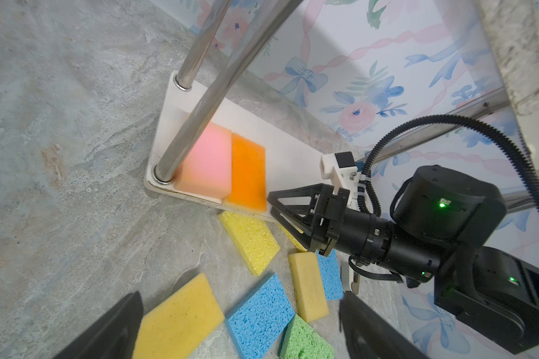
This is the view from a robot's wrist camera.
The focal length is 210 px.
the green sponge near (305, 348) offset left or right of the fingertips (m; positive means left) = -0.112
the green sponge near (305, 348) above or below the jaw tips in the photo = below
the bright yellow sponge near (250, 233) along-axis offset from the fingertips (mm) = 232
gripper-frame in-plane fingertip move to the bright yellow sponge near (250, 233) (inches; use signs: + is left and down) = [-0.7, 6.1]
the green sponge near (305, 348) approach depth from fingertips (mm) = 135
